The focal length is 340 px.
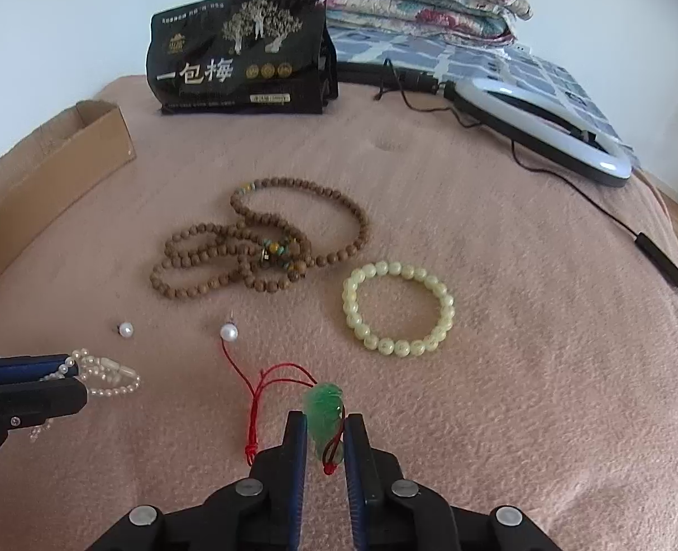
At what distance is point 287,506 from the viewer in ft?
0.219

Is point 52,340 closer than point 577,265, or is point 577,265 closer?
point 52,340

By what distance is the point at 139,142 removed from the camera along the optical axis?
33.3 centimetres

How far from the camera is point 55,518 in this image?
0.094 meters

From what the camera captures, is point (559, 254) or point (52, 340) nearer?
point (52, 340)

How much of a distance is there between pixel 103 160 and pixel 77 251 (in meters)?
0.116

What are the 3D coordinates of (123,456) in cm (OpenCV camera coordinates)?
(-10.3, 8.3, 12.3)

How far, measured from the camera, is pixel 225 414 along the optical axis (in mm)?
141

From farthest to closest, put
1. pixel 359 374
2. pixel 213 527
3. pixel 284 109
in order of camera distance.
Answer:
pixel 284 109 > pixel 359 374 > pixel 213 527

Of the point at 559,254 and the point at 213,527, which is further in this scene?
the point at 559,254

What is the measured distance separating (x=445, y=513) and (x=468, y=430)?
0.274ft

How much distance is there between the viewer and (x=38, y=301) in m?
0.184

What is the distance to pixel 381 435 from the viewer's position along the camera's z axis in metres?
0.136

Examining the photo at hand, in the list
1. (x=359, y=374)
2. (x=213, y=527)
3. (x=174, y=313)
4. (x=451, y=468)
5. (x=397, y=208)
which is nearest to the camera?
(x=213, y=527)

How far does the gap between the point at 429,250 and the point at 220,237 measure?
0.132 metres

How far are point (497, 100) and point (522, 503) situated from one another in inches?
14.38

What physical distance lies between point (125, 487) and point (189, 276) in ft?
0.412

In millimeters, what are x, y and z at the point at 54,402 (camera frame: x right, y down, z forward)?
(-121, 48, 101)

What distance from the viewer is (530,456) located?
12.8 cm

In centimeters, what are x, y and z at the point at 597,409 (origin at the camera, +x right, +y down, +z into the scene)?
(14.6, 6.6, 14.0)

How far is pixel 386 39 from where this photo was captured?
75.8 cm

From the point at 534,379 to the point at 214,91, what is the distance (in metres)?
0.418

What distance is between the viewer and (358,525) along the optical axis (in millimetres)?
65
